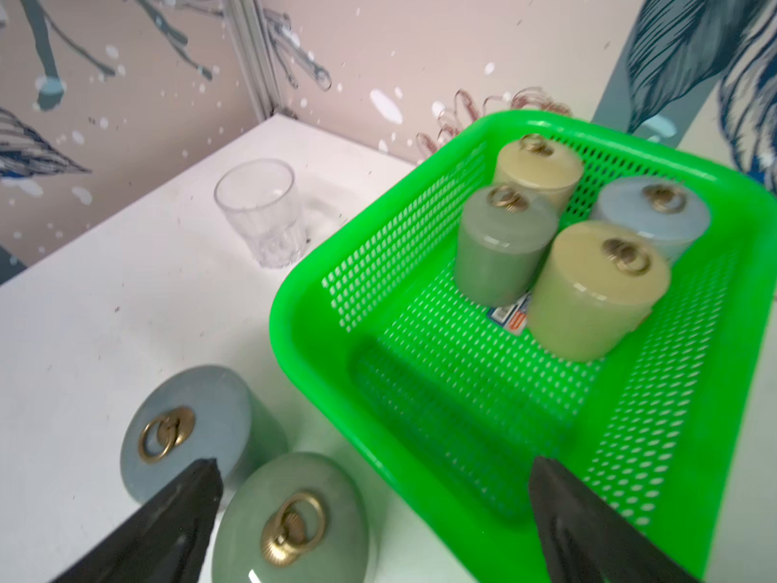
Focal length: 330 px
If you push the grey-blue tea canister at pixel (650, 205) sideways from its right side, as seen from the camera, does it move toward the gripper or away from the gripper?
Answer:
Toward the gripper
If you stood in front of the camera, facing it, which way, left or right, would you turn your head to look straight at the grey-blue tea canister at pixel (650, 205)?
Answer:
Left
